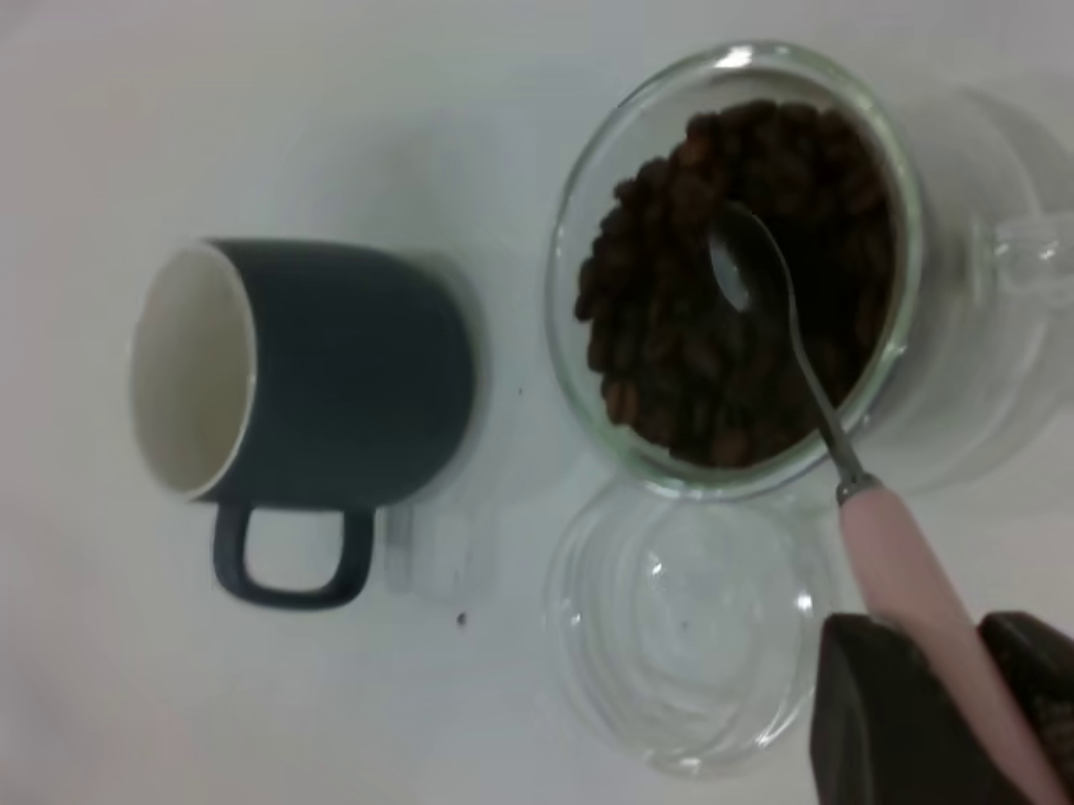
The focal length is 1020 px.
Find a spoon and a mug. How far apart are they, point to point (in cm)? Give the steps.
Spoon: pixel (908, 591), depth ≈ 12.9 cm
Mug: pixel (304, 376), depth ≈ 30.6 cm
Difference across the image ≈ 11.9 cm
Depth difference = 30.6 − 12.9 = 17.7 cm
Total distance = √(difference across the image² + depth difference²) = √(11.9² + 17.7²) = 21.3 cm
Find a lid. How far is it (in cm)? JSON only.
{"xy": [688, 607], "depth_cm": 30.1}
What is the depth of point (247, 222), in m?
0.468
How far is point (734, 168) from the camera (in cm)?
21.6
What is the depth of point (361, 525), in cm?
36.9
